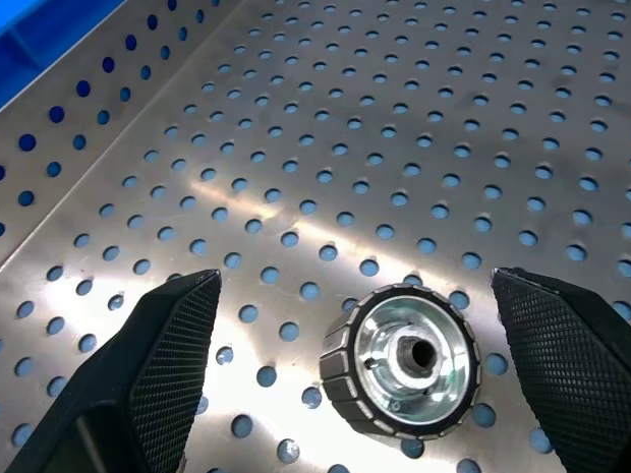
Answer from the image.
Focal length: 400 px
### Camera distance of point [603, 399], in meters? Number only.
0.065

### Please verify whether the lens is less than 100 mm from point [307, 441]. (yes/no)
No

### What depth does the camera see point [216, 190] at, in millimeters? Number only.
183

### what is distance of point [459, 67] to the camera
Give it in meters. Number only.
0.216

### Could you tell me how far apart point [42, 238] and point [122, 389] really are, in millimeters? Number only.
149

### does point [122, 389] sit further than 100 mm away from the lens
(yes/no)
No

